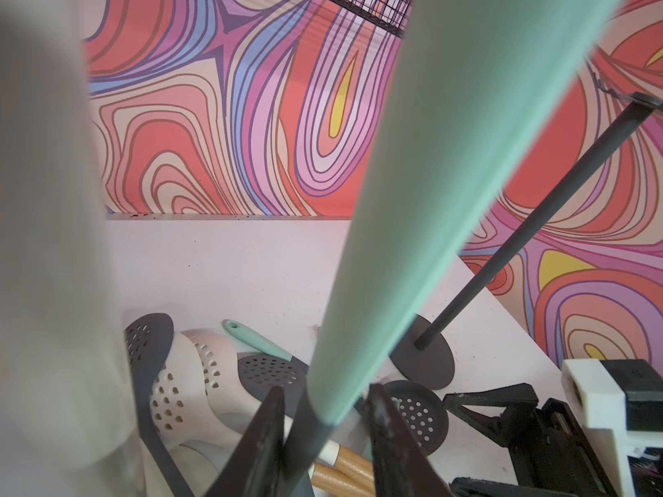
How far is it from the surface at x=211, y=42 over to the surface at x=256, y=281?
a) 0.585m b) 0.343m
b) 0.343m
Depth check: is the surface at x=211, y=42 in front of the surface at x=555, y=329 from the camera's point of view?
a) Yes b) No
a) Yes
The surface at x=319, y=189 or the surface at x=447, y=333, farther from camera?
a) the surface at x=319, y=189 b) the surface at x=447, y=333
a) the surface at x=319, y=189
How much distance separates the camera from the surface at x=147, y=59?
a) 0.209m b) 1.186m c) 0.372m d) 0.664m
c) 0.372m
